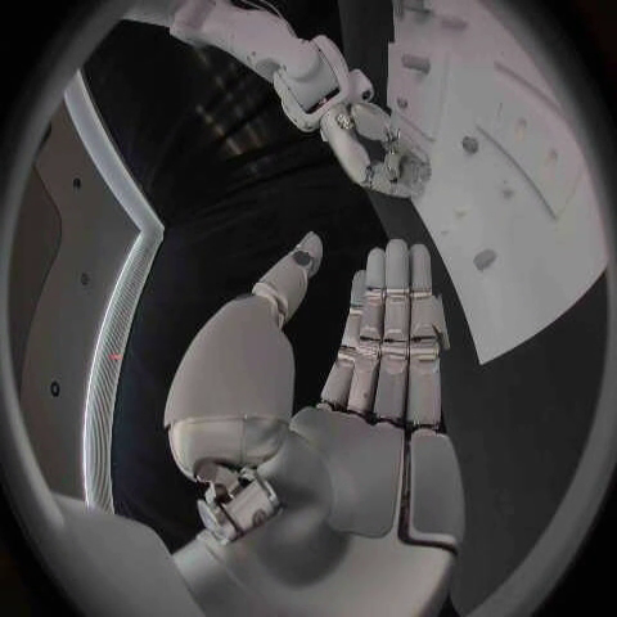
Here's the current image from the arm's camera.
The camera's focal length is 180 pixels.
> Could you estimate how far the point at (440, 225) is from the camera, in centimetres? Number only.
22.5
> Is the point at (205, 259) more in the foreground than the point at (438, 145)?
no
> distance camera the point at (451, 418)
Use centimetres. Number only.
26.4
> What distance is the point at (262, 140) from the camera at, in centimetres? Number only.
126.4
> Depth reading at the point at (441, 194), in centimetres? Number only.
20.6
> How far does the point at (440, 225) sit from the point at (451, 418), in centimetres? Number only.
29.7
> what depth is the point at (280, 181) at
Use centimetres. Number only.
140.3
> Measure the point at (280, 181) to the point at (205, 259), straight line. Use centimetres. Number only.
85.1
